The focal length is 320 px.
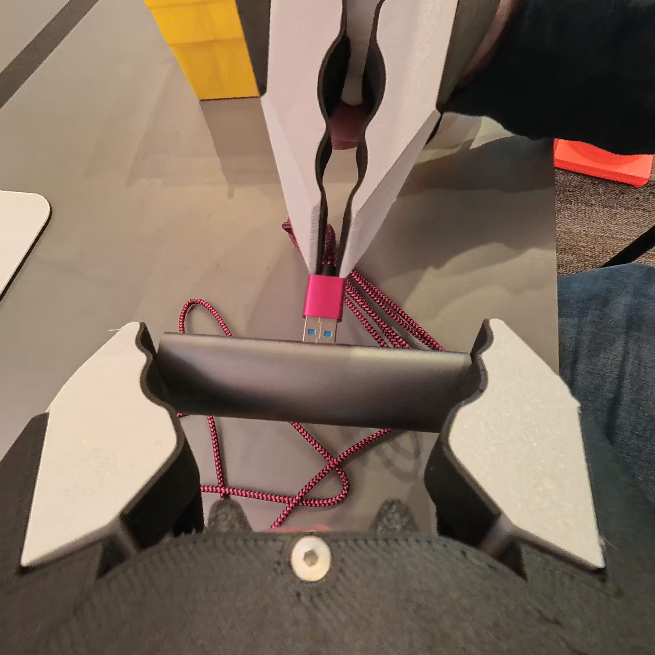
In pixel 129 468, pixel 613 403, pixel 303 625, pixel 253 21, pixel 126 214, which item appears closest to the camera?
pixel 303 625

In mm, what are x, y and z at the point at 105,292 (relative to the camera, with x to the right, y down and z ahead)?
(-176, -27, 246)

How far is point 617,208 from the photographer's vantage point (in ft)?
3.63

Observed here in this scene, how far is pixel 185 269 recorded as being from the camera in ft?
0.82

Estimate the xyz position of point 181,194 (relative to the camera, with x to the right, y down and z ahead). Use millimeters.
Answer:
(-131, -118, 284)

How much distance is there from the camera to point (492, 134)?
11.34 inches

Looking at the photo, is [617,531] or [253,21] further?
[253,21]

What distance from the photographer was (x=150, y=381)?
0.289ft

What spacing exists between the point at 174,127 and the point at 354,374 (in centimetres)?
34.3

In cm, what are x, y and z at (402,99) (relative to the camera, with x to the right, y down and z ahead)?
(2.5, -7.6, 11.2)

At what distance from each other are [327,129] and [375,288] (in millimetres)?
126

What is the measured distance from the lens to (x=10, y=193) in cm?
29.4

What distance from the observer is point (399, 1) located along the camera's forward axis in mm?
111

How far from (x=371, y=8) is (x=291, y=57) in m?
0.05

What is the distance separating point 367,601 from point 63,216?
1.209ft

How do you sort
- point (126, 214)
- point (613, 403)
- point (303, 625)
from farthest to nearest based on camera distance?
1. point (126, 214)
2. point (613, 403)
3. point (303, 625)

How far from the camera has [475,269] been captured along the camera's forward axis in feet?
0.77

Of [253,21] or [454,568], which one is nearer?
[454,568]

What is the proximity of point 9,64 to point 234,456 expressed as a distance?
0.57 m

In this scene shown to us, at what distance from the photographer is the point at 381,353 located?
0.373 feet

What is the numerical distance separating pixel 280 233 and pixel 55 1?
552 millimetres

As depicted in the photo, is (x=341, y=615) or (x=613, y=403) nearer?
(x=341, y=615)

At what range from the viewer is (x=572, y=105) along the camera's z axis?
22.1cm
